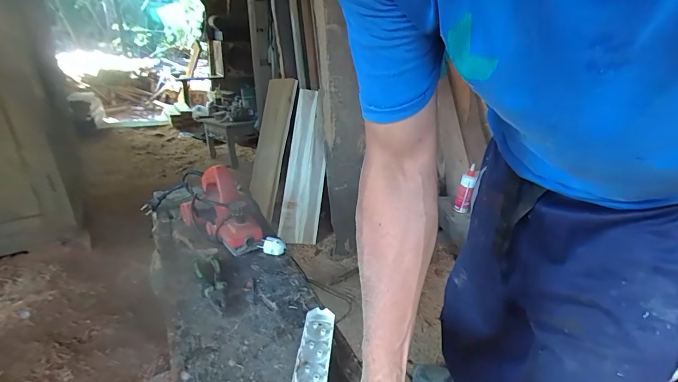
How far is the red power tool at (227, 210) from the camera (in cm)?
80.4
